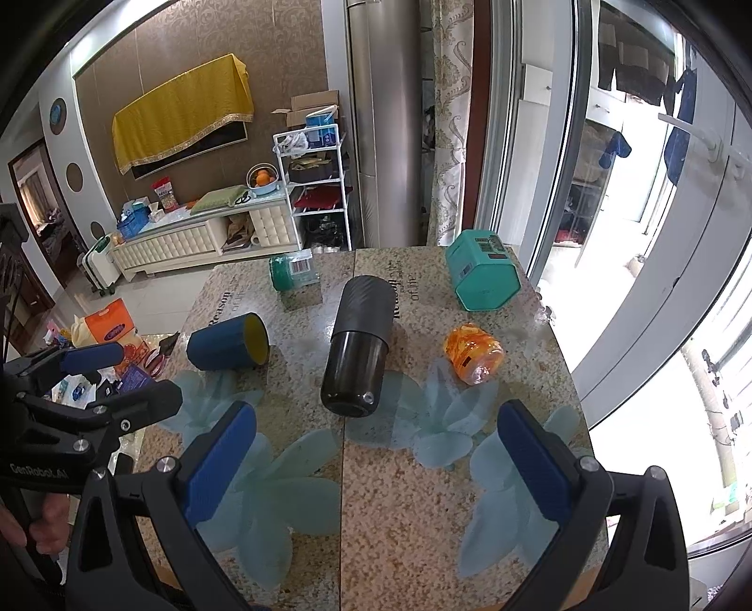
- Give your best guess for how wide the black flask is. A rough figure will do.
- 7 cm.
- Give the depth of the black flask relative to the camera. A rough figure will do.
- 31 cm.
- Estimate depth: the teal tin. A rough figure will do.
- 38 cm.
